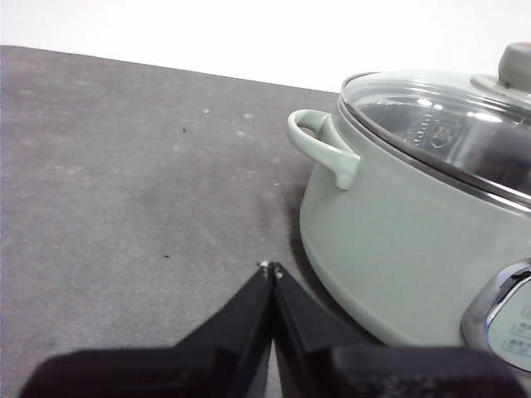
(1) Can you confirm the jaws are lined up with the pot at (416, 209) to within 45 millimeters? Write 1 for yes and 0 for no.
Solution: 0
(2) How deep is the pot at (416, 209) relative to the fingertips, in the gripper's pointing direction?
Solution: Around 7.5 centimeters.
